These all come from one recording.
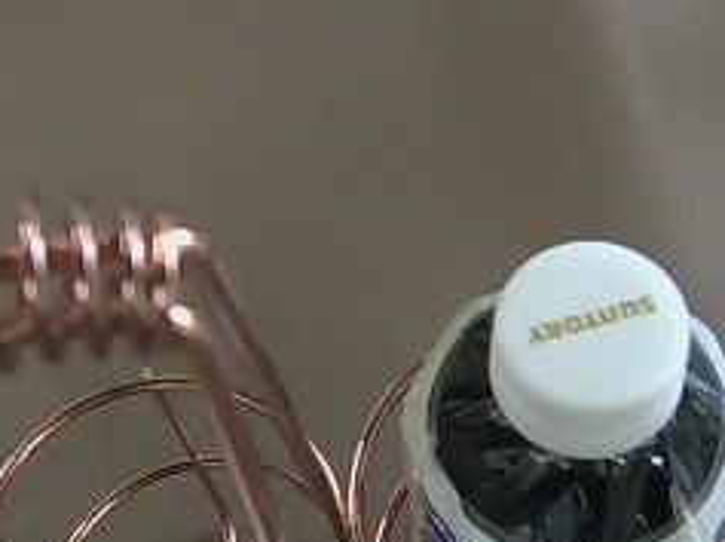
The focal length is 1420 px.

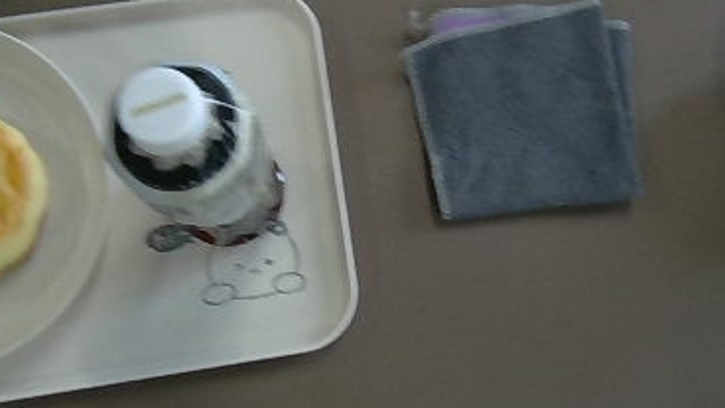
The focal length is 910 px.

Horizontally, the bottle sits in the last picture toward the left.
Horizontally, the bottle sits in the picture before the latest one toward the right.
